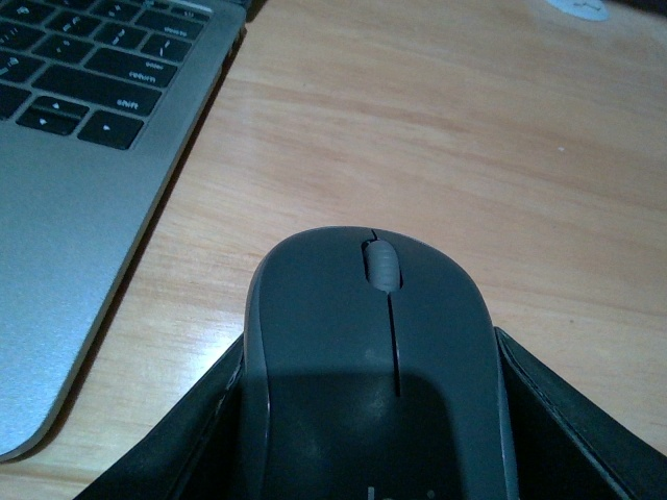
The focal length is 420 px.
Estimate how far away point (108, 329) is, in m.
0.11
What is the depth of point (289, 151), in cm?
17.4
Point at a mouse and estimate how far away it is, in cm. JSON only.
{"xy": [373, 398], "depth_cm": 7.3}
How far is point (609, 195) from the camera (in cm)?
20.6
